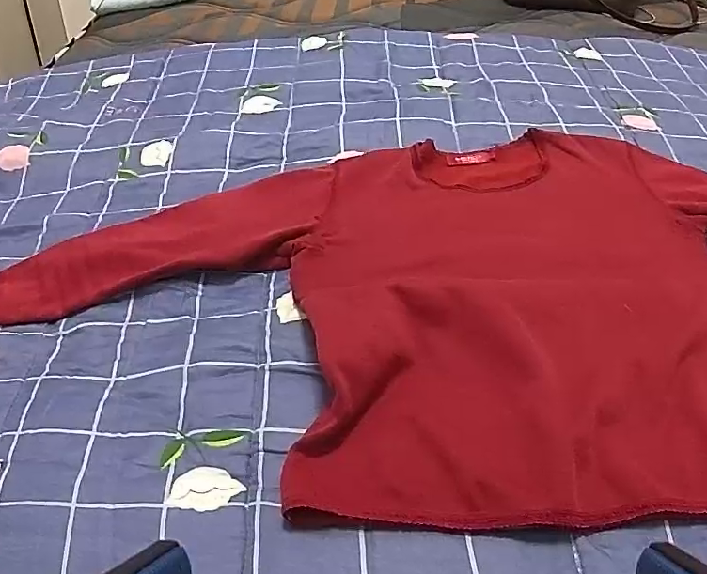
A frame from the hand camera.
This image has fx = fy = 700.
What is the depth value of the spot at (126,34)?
134 cm
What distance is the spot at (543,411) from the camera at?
46 cm
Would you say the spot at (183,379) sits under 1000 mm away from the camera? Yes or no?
yes
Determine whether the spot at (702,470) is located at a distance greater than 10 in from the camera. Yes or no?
yes
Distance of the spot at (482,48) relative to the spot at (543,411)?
72 cm
